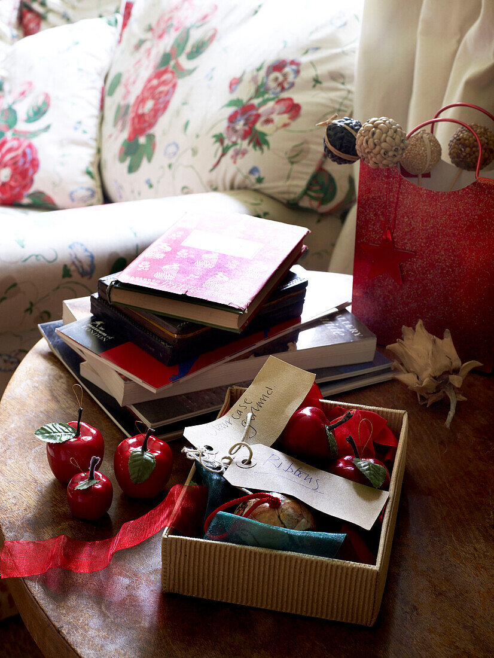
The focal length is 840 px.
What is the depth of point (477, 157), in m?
0.845
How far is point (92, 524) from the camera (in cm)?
67.3
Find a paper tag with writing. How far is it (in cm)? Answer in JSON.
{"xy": [308, 486], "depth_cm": 64.1}
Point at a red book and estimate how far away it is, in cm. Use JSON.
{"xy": [210, 268], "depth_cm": 79.1}
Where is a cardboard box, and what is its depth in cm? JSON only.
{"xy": [288, 567], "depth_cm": 58.8}
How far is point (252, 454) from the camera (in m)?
0.657
